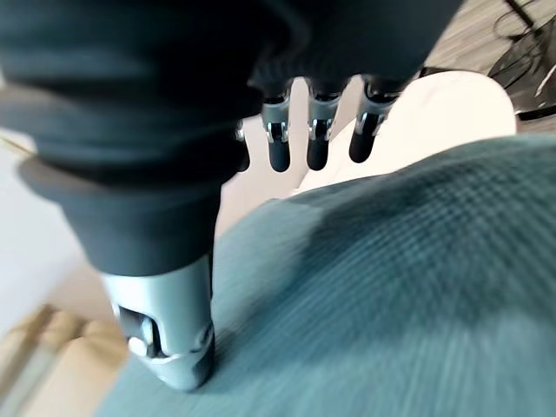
Calculate the distance from the spot at pixel x=38, y=383 to the spot at pixel x=30, y=67. Give it in centimeters. A rough figure will do.
approx. 58 cm

I need the actual distance from the spot at pixel x=186, y=190 to the spot at pixel x=129, y=394, not the on-screen one. Give it in centimeters. A rough figure will do.
approx. 11 cm

does the camera sit more than 75 cm from the spot at pixel x=38, y=383
(Y/N)
N

How far back from the lens is the spot at pixel x=129, y=394 in centimeters? A rough figure will do.
approx. 11 cm

